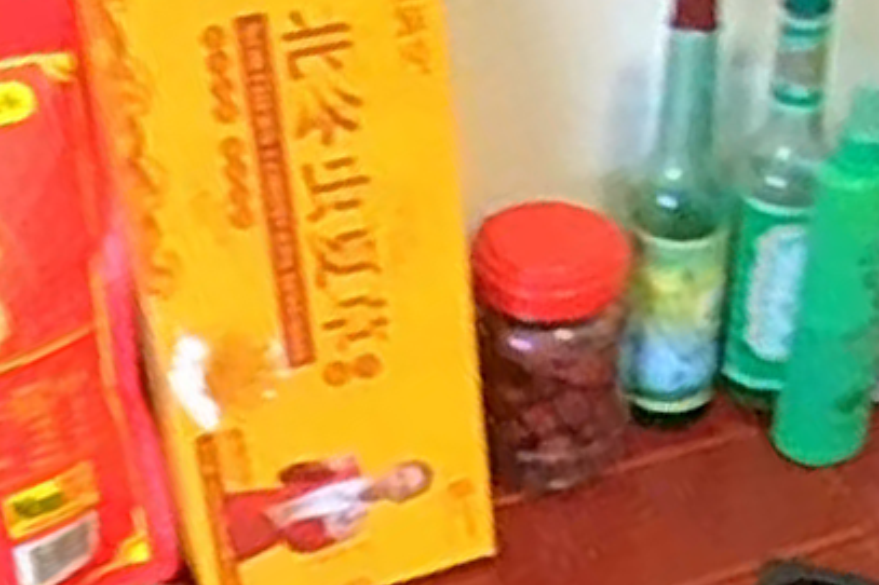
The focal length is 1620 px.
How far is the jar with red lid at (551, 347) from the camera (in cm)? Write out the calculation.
Edges: (551, 199), (551, 492)
True size ≈ 13.7 cm
Apparent size = 492 - 199 = 293 px
Distance = focal length · true size / apparent size = 1620 · 13.7 / 293 = 75.7 cm
